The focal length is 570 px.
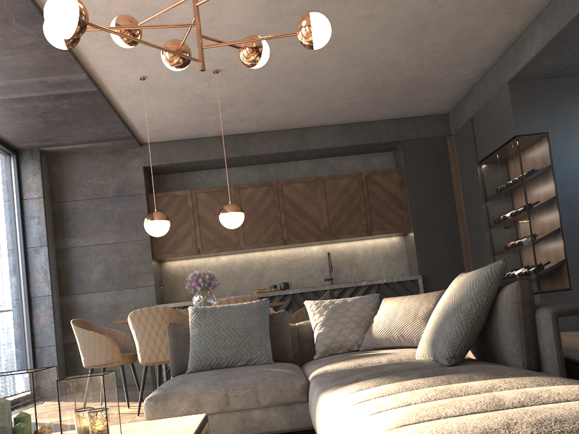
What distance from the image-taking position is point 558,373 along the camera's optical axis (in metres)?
2.03

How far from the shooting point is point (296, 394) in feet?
9.18

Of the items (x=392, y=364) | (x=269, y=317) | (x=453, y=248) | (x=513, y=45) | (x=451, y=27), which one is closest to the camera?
(x=392, y=364)

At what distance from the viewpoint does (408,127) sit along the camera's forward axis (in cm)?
763

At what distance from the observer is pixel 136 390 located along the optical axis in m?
6.18

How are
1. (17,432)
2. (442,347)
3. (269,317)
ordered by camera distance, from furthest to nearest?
(269,317) → (442,347) → (17,432)

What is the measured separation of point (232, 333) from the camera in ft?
11.1

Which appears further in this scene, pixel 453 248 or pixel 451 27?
pixel 453 248

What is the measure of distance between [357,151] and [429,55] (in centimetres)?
222

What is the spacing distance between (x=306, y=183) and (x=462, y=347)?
5448 mm

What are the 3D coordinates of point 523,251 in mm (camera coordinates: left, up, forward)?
(-2441, -358, 5870)

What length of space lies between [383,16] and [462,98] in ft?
8.54

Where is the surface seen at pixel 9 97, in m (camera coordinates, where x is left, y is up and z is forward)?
(2.66, 1.13, 5.55)

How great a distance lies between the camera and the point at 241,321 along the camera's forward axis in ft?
11.3

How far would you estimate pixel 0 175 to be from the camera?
6560 mm

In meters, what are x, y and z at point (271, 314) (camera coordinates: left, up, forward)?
(0.11, -0.63, 3.62)

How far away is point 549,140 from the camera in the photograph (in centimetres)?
586

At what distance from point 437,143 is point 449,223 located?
3.56 feet

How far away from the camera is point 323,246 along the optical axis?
307 inches

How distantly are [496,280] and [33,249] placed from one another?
236 inches

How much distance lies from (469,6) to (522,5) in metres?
0.49

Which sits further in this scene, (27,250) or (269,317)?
(27,250)

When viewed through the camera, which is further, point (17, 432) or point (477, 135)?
point (477, 135)
